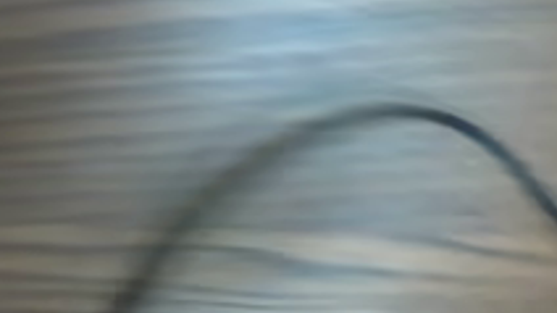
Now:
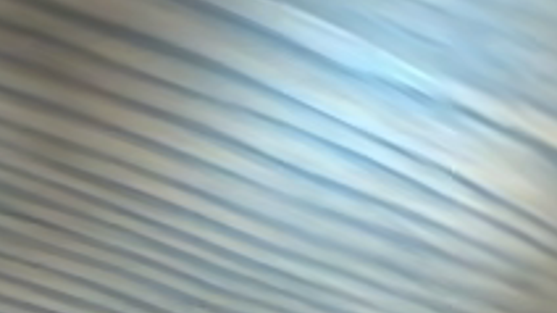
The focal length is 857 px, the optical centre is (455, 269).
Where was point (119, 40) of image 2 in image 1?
out of view
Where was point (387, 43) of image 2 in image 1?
[107, 223]
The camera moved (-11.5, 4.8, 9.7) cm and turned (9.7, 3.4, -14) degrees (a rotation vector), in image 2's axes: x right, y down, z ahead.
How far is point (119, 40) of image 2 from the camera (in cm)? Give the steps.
In image 1: out of view, so can't triangulate
Depth ≈ 15.9 cm
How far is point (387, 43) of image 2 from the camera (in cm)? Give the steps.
In image 1: (107, 223)
Lens distortion: small
Without the rotation = (107, 223) rotated by (-9.7, -3.4, 14) degrees = (52, 276)
Disparity in x = 52 - 387 = -335 px
Pixels from centre = 52 - 455 = -403 px
Depth = (focal length * move right - pixels from centre * move ahead) / disparity = (857 * (-11.5) - (-403) * 9.7) / (-335) = (-9855.5 - (-3909.1)) / (-335) = -5946.4 / (-335) = 17.8 cm
